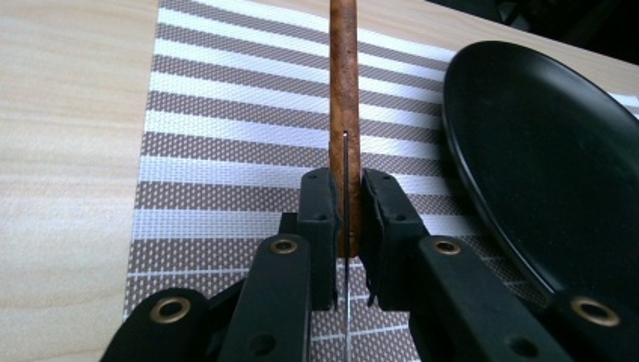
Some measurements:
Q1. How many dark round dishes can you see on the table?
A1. There is one dark round dish.

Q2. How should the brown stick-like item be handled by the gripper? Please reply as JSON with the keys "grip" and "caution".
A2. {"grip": "Hold it firmly between both jaws, pressing evenly on its sides", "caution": "Avoid twisting or tilting it so it does not slip out"}

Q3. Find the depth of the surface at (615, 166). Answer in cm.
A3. Approx. 23.3 centimeters

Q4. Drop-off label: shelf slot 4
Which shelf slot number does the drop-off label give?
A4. The label gives shelf slot 4.

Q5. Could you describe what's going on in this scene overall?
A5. A black gripper is holding a long brown item over a striped placemat on a light wooden table. A dark, shiny round dish sits to the right, partly on the placemat.

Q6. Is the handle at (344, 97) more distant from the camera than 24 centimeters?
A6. No

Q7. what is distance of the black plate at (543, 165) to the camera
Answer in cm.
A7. Approx. 20.7 centimeters

